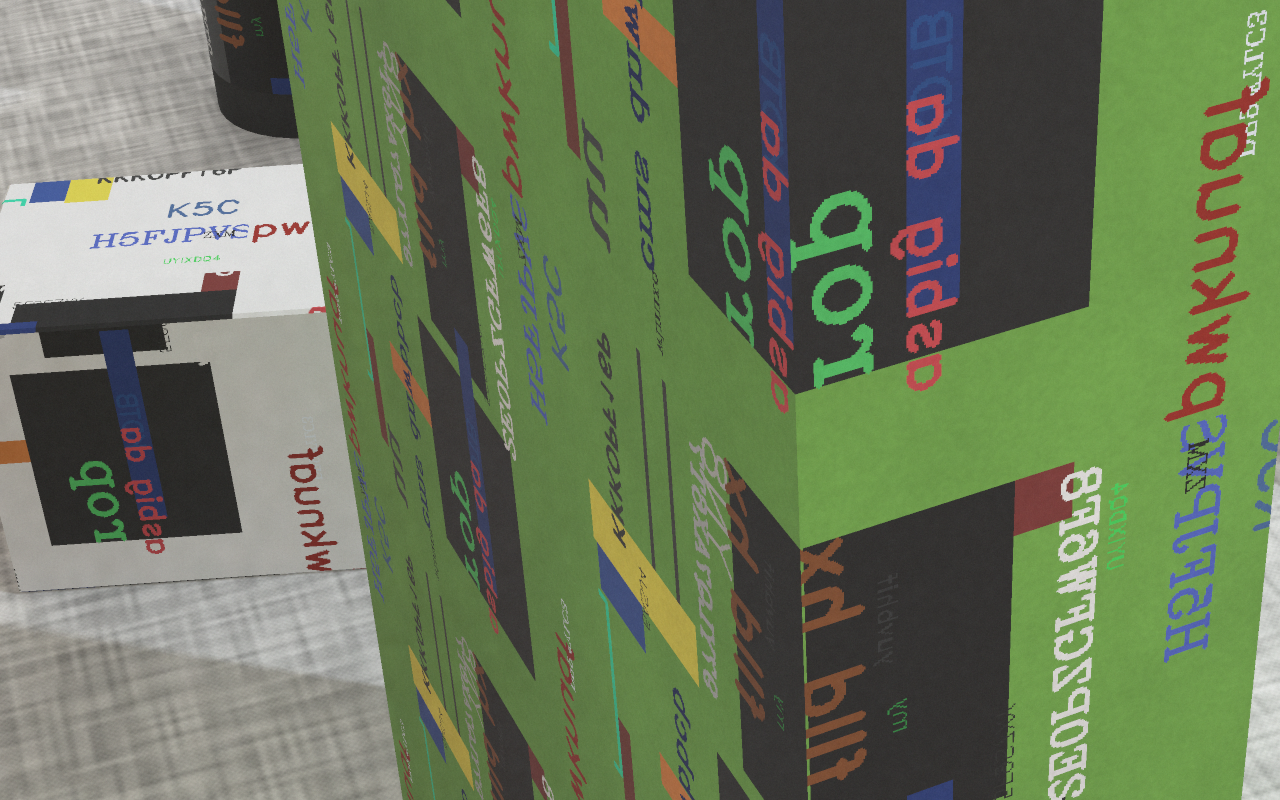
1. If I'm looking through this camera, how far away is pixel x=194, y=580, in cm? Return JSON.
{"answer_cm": 58.1}
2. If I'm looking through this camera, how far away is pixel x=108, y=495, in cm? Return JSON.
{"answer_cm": 56.6}
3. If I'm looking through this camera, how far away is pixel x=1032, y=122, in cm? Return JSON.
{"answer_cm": 23.0}
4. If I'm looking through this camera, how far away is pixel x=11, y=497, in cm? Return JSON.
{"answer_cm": 56.5}
